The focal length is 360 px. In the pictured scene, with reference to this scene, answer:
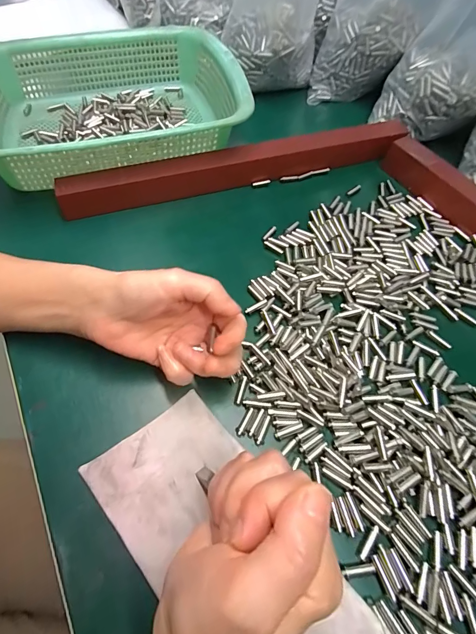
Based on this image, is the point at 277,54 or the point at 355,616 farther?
the point at 277,54

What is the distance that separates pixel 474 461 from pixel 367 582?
108 mm

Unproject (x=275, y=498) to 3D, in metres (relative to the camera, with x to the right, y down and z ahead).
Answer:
(0.014, 0.074, 0.174)

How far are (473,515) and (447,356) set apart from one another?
0.11 m

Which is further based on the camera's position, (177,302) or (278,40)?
(278,40)

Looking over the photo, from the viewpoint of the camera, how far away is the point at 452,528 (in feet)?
0.88

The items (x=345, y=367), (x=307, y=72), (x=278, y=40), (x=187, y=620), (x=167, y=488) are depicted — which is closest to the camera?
(x=187, y=620)

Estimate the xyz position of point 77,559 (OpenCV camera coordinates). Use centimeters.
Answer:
(-10.0, 14.1, 23.8)

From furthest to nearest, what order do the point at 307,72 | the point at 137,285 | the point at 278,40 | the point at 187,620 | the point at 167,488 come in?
the point at 307,72, the point at 278,40, the point at 167,488, the point at 137,285, the point at 187,620

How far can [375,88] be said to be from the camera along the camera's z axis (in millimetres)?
468

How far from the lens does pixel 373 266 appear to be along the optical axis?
0.35m

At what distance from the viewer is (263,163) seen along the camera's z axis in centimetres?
37.2

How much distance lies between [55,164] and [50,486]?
269mm

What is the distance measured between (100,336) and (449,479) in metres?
0.25

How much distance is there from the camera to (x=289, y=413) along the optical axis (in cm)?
28.8

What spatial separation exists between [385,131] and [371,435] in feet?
1.10

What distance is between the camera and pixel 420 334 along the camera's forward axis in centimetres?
32.9

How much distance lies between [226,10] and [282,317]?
0.46 metres

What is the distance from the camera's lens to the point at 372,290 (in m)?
0.34

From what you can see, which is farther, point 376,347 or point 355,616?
point 376,347

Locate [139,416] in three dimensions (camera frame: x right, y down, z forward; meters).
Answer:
(-0.075, 0.068, 0.276)

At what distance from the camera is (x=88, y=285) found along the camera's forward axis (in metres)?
0.24

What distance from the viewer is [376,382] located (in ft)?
1.01
